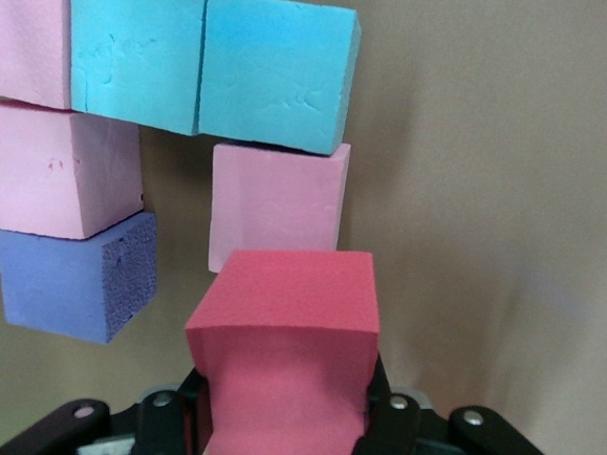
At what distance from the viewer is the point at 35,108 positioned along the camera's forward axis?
7.68 inches

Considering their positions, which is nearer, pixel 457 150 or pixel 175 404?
pixel 175 404

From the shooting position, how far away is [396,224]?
24.0 centimetres

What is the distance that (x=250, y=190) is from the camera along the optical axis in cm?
18.7

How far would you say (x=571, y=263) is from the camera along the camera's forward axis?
230 mm

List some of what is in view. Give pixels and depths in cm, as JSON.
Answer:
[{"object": "crimson block", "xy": [285, 359], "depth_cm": 12.2}, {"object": "purple block", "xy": [76, 274], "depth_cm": 21.8}]

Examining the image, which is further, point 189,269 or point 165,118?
point 189,269

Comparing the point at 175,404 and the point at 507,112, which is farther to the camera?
the point at 507,112

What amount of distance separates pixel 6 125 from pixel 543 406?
1.141ft

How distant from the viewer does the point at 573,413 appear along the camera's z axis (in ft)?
0.848

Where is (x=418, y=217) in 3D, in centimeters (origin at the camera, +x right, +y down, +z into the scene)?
(6.8, -0.6, 23.6)

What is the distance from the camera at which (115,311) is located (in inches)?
9.21

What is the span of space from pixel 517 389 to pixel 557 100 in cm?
18.2

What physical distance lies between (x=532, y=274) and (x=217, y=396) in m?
0.196

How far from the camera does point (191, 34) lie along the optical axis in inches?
6.67

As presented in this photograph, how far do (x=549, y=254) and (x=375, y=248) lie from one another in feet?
0.331

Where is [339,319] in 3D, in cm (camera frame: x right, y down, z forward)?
(1.1, 2.7, 12.1)

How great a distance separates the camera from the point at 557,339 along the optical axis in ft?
0.804
